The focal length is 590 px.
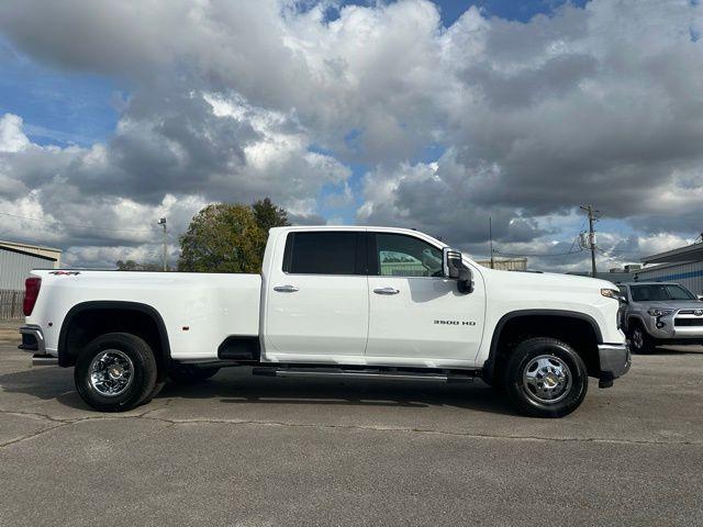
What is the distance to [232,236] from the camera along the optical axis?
43781 millimetres

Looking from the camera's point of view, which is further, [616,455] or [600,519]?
[616,455]

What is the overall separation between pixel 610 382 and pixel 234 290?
13.8 feet

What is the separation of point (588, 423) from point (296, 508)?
3.58 metres

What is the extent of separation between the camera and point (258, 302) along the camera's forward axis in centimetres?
645

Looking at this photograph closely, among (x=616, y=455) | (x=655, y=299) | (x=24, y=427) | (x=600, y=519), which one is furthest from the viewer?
(x=655, y=299)

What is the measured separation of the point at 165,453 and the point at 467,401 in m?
3.69

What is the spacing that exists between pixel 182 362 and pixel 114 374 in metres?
0.75

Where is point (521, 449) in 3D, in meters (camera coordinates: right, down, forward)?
(1.48, 1.63, 5.16)

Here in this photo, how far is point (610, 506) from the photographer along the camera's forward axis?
3.93 metres

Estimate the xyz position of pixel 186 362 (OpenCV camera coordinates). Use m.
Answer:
(-1.85, 1.11, 6.60)

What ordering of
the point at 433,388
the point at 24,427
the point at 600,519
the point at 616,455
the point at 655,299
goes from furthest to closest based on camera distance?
the point at 655,299, the point at 433,388, the point at 24,427, the point at 616,455, the point at 600,519

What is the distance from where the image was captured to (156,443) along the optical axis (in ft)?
17.5

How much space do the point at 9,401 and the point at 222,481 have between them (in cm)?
432

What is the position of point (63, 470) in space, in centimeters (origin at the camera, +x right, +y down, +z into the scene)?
(-227, 163, 465)

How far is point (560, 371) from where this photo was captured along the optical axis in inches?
244

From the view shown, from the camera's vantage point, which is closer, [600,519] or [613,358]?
[600,519]

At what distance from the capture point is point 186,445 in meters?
5.27

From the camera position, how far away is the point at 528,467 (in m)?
4.70

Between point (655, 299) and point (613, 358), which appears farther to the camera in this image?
point (655, 299)

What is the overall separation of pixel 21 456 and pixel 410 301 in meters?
3.88

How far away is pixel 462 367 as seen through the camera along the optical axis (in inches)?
251

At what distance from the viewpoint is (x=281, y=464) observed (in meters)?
4.73
